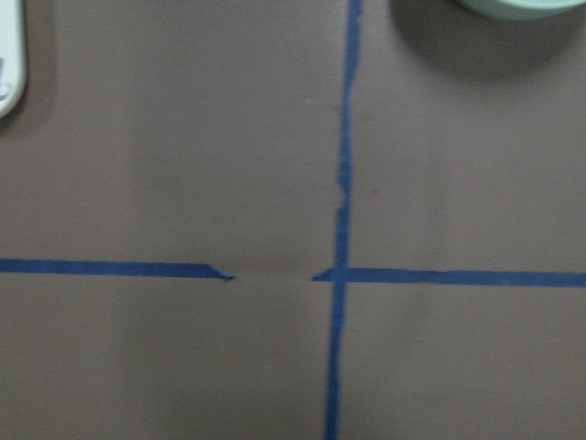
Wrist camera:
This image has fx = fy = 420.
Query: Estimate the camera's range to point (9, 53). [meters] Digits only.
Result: 0.292
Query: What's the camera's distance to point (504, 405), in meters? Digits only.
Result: 0.288
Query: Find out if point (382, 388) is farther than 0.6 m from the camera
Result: No
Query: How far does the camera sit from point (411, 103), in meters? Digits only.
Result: 0.287
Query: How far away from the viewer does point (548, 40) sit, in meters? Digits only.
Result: 0.284
